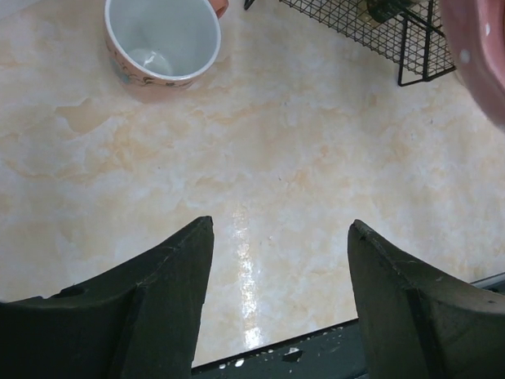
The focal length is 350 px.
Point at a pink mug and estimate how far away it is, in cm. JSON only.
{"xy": [162, 28], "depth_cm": 30.8}
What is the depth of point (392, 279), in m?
0.09
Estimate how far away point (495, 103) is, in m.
0.18
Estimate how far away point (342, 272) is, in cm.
42.8
